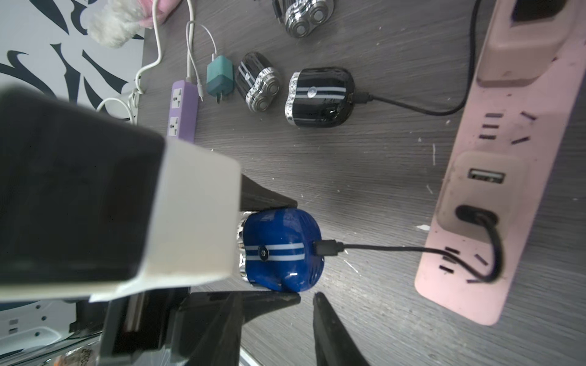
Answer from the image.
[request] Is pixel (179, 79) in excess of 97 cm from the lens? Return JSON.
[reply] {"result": false}
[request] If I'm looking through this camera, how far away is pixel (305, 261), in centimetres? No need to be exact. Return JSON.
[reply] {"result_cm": 13}
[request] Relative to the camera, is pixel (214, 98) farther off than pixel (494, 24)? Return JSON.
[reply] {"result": true}
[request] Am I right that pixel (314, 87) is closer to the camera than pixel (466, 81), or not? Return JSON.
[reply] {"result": false}
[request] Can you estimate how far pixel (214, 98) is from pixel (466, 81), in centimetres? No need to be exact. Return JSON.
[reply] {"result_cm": 35}
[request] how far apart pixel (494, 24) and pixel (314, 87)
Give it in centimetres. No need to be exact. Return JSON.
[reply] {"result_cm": 13}
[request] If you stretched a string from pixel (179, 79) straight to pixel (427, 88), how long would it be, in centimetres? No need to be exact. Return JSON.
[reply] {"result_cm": 49}
